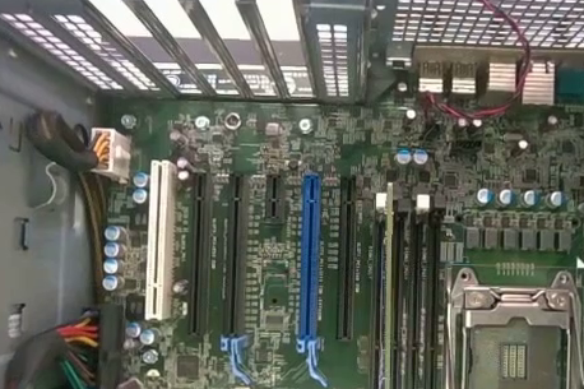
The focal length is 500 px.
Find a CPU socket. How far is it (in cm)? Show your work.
Position in the image: (513, 365)
Edge pixels: (445, 359), (582, 362)
Size in the image = √((582 − 445)² + (362 − 359)²) = 137 px
Actual size ≈ 7.8 cm
Distance = focal length × actual size ÷ size in the image = 500 × 7.8 ÷ 137 = 28.5 cm
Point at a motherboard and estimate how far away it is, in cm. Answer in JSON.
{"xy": [327, 269], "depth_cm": 28.1}
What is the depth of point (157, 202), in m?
0.269
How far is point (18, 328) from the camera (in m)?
0.221
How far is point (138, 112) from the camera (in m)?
0.283
